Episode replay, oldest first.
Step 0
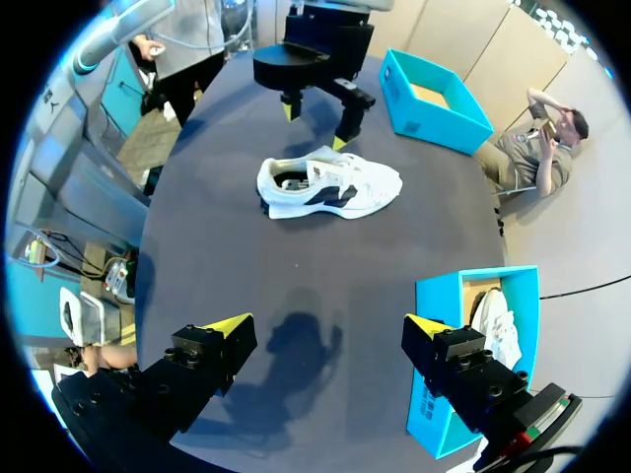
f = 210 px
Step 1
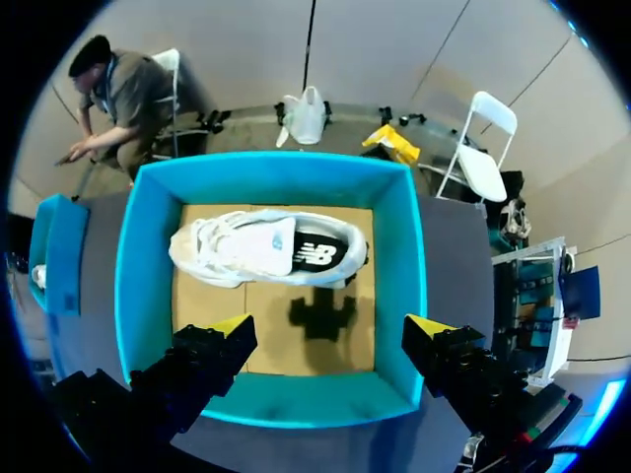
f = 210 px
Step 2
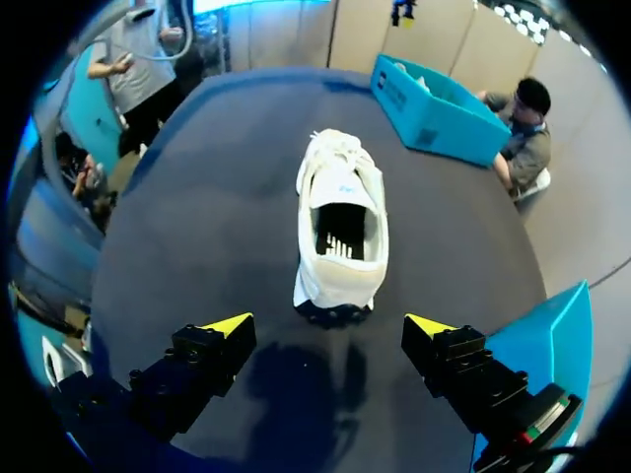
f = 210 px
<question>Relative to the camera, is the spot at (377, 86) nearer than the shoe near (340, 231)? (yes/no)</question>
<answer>no</answer>
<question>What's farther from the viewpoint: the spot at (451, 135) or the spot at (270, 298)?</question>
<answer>Farther: the spot at (451, 135)</answer>
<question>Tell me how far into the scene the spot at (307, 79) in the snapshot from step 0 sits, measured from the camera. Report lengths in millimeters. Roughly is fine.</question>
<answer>That's 132 mm.</answer>
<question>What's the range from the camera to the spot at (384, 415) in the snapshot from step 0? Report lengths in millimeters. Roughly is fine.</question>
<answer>Somewhere near 318 mm.</answer>
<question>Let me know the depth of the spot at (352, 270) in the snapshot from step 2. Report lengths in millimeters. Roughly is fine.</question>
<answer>That's 156 mm.</answer>
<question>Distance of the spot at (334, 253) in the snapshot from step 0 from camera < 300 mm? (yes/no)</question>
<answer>no</answer>
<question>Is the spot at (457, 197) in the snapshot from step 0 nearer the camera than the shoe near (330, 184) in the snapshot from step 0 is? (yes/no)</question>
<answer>no</answer>
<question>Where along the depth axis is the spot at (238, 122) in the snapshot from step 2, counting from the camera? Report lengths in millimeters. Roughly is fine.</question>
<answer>I'd estimate 391 mm.</answer>
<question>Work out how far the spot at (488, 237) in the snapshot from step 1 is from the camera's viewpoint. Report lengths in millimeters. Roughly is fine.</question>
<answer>Maybe 406 mm.</answer>
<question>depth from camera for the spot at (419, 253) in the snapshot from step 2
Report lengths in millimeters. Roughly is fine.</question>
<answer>Close to 289 mm.</answer>
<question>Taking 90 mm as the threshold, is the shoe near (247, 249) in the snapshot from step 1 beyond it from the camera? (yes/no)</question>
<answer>yes</answer>
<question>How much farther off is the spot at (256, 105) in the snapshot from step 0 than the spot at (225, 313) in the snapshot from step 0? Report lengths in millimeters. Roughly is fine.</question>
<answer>The spot at (256, 105) in the snapshot from step 0 sits 147 mm further back.</answer>
